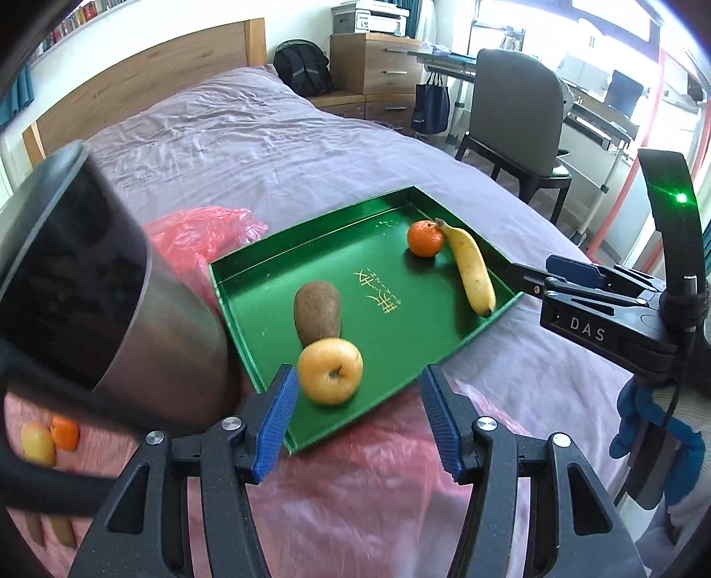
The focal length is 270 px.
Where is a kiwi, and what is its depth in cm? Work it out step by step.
Position in the image: (317, 302)
Edges: (293, 315), (341, 311)
Size in the image = sqrt((341 - 293)^2 + (315 - 311)^2) = 48 px
Physical size: about 4.2 cm
Distance from the camera = focal length * physical size / size in the image = 270 * 4.2 / 48 = 23.6 cm
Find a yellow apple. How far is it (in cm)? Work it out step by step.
Position in the image: (329, 368)
Edges: (329, 338), (329, 404)
Size in the image = 404 - 338 = 66 px
Physical size: about 5.0 cm
Distance from the camera = focal length * physical size / size in the image = 270 * 5.0 / 66 = 20.5 cm
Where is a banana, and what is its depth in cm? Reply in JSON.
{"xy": [467, 255], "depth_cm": 28.5}
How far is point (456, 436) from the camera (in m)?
0.07
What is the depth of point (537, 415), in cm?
19.6
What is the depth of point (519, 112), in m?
0.66
